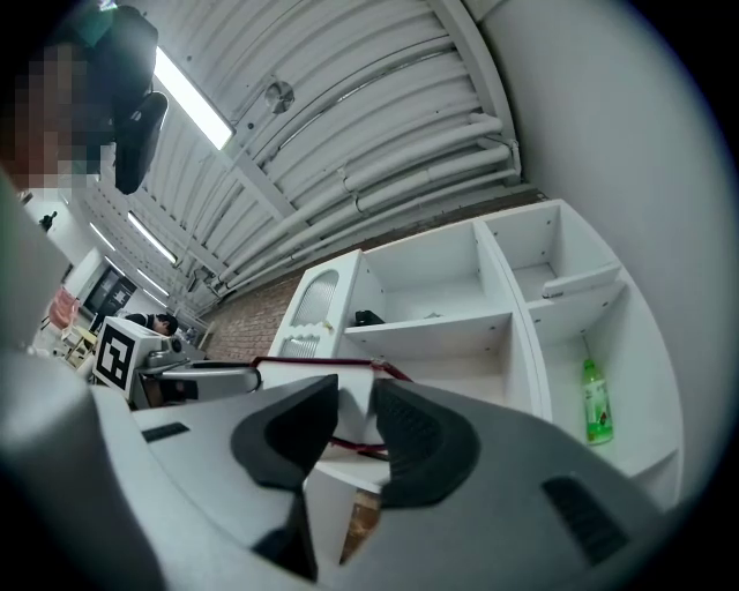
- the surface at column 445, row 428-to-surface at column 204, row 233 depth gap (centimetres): 191.1
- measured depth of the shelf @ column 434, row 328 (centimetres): 35.4
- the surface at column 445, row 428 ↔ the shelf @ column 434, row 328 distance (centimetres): 32.9
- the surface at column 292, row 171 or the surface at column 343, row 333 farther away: surface at column 292, row 171
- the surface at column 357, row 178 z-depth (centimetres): 94.0
